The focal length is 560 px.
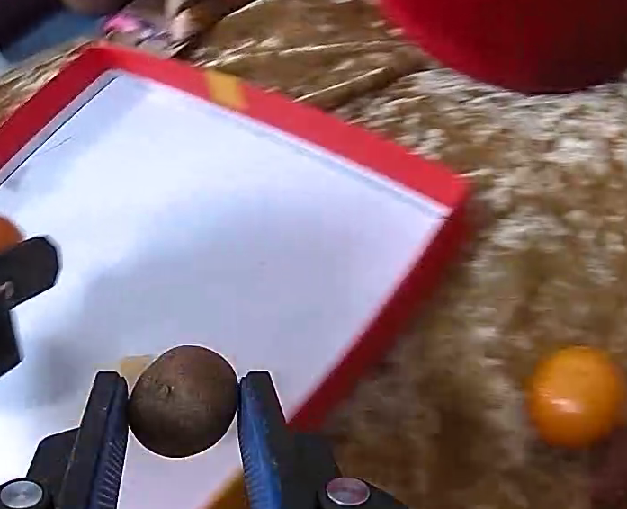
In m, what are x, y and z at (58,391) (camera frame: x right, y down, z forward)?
(-0.107, 0.061, 0.214)

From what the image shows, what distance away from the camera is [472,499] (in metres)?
0.165

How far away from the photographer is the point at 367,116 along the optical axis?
0.268 m

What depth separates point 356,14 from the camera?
0.302m

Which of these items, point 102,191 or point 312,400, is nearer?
point 312,400

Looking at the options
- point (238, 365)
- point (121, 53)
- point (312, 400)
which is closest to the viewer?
point (312, 400)

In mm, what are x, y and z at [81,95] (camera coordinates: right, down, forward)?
(-149, -106, 329)

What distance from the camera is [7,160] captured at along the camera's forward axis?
0.306m

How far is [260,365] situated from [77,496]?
0.431 feet

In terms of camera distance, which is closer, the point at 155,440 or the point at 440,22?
the point at 155,440

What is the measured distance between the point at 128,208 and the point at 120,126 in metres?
0.070

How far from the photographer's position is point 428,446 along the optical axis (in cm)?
17.9

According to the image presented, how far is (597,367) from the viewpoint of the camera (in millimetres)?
164

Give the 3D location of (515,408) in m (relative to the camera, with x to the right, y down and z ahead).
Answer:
(0.073, 0.052, 0.179)

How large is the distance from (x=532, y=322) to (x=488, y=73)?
0.409ft

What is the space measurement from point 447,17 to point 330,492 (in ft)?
0.737

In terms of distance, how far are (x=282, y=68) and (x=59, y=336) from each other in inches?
7.23

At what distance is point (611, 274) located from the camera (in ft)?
0.636

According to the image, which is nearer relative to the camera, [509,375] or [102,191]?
[509,375]

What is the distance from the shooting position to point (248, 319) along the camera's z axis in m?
0.217

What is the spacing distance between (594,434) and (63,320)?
224 mm

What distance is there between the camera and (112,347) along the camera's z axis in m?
0.221

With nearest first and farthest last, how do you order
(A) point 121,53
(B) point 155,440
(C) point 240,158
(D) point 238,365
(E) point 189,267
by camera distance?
(B) point 155,440
(D) point 238,365
(E) point 189,267
(C) point 240,158
(A) point 121,53
